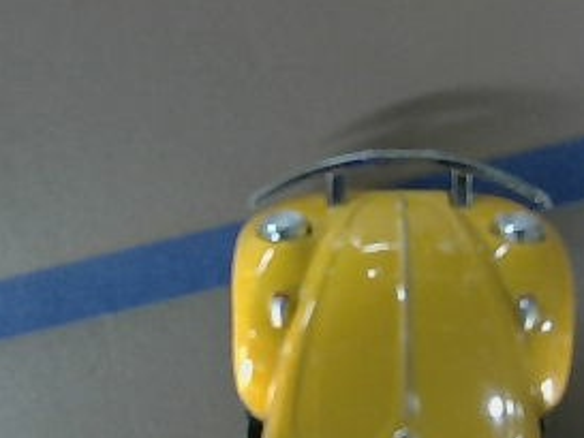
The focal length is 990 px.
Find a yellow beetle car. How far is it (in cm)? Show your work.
Position in the image: (403, 315)
Opposite edges: (251, 414), (544, 414)
Size in the image = 544 − 251 = 293 px
True size ≈ 4.0 cm
Depth = focal length × true size ÷ size in the image = 990 × 4.0 ÷ 293 = 13.5 cm
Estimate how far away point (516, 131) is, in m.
0.163
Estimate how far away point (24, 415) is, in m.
0.173
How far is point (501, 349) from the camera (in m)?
0.129
